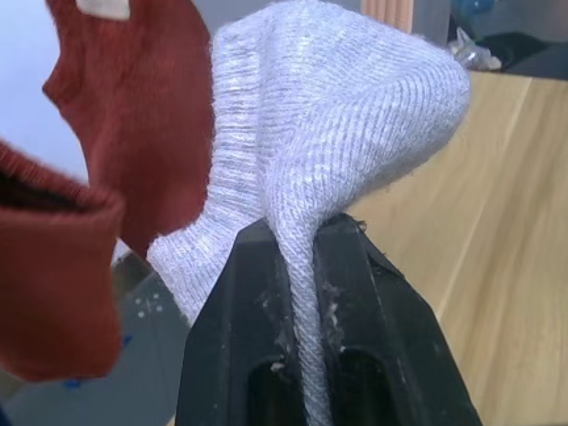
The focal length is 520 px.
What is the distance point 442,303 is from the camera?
324mm

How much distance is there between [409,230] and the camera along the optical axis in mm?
379

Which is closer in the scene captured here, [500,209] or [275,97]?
[275,97]

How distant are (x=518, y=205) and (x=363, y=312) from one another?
372 mm

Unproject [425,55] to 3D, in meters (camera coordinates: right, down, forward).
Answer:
(0.029, -0.033, 0.109)

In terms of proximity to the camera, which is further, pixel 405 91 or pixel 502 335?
pixel 502 335

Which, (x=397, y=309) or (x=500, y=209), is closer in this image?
(x=397, y=309)

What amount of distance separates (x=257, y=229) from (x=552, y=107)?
1.593 ft

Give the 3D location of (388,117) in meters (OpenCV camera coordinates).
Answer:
(0.018, -0.017, 0.094)

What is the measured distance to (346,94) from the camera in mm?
103

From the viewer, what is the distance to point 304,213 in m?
0.083

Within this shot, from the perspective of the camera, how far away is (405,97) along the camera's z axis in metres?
0.097

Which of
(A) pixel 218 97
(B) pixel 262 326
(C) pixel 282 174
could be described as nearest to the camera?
(B) pixel 262 326

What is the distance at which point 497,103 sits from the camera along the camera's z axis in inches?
19.95

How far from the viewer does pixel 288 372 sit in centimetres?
6.3

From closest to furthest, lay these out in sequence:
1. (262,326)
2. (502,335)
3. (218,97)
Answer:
(262,326)
(218,97)
(502,335)

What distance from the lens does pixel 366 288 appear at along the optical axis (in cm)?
7.0

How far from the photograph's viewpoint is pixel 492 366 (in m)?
0.289

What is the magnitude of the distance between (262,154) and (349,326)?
0.197 ft

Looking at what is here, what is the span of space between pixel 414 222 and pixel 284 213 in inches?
12.54

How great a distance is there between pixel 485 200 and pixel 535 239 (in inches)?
1.98

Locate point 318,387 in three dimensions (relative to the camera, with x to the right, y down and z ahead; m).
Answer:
(0.004, 0.022, 0.068)
